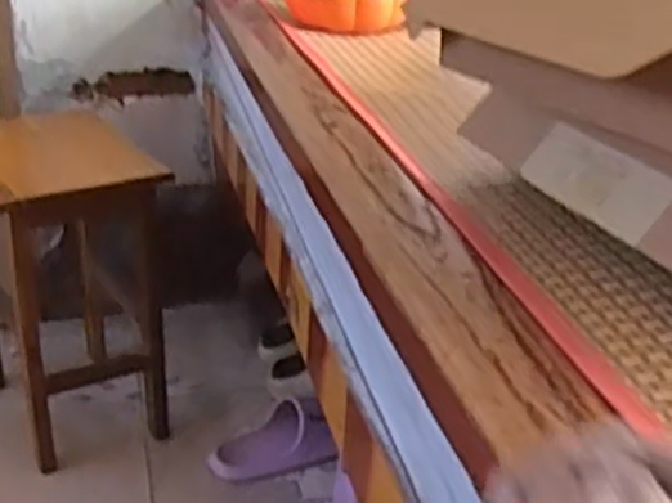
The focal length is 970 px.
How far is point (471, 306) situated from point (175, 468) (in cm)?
94.7

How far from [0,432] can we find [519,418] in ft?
3.919

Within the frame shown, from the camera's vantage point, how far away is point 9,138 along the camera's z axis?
1.471 meters

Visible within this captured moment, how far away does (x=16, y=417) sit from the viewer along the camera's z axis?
1.505m

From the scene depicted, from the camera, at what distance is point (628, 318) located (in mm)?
569

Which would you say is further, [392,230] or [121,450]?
[121,450]

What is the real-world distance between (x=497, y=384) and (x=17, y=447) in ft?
3.651

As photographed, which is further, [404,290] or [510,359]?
[404,290]

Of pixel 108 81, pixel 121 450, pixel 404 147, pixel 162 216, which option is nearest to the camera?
pixel 404 147

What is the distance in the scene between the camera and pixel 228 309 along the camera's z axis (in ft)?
6.039

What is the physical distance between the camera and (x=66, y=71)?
164.1cm

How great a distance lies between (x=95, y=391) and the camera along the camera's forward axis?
1542 millimetres

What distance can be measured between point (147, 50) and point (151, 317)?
505 millimetres

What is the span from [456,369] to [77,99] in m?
1.301

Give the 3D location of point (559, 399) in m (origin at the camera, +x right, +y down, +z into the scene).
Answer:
(0.111, 0.073, 0.481)

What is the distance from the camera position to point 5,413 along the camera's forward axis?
1.518 meters

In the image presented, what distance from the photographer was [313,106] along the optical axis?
3.035ft

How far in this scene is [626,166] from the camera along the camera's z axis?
2.094 ft

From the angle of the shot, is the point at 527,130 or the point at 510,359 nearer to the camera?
the point at 510,359

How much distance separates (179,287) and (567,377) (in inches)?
56.71

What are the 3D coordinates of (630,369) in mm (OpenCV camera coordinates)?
(155, 63, 515)

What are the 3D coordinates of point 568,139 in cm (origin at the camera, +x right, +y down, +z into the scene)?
(16.2, -7.8, 68.5)

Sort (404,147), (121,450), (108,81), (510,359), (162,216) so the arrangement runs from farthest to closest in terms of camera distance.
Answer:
(162,216), (108,81), (121,450), (404,147), (510,359)
